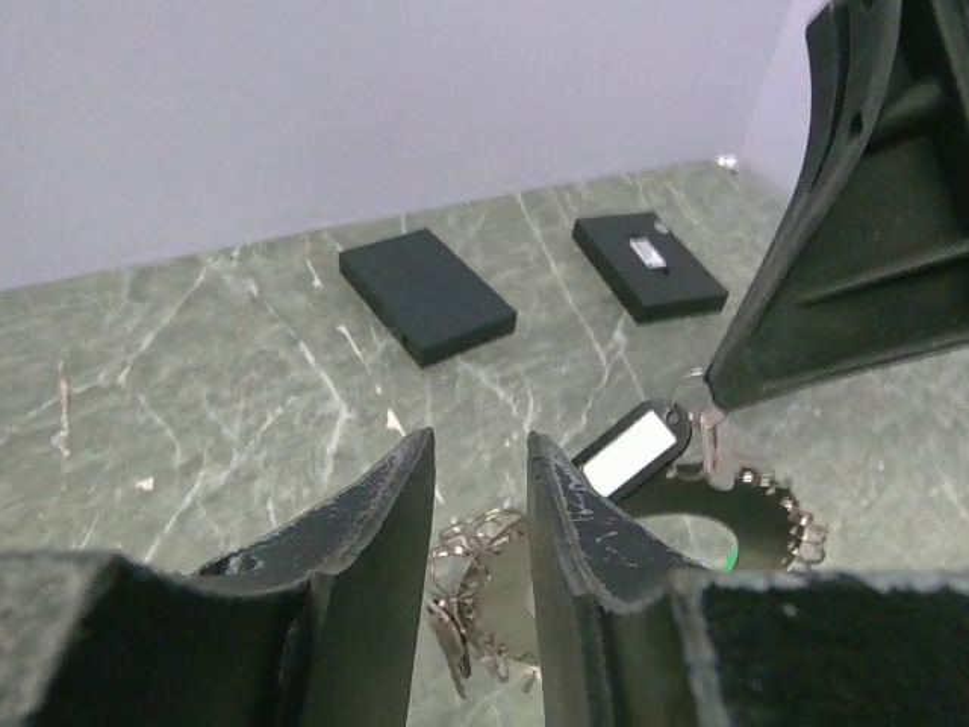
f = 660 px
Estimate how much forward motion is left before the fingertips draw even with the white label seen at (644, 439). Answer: 0.032 meters
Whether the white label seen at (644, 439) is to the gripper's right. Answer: Yes
